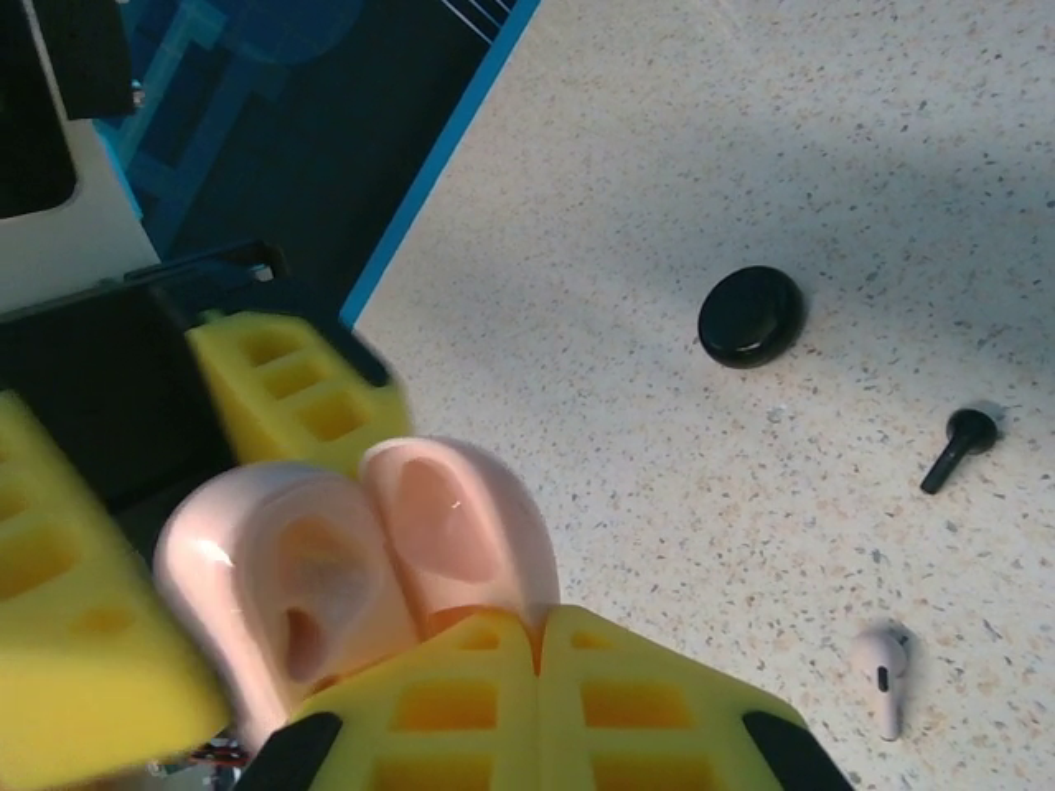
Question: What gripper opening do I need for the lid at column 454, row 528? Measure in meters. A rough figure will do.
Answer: 0.02 meters

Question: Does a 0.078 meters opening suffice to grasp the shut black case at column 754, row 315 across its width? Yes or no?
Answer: yes

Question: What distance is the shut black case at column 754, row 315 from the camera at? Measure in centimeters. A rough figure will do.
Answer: Maybe 29 centimeters.

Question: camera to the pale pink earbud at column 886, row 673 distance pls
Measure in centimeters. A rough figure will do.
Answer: The camera is 21 centimeters from the pale pink earbud at column 886, row 673.

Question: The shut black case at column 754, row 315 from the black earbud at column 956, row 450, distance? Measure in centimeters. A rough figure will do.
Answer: The distance is about 10 centimeters.

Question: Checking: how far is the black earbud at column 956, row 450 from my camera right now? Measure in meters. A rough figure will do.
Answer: Approximately 0.22 meters.

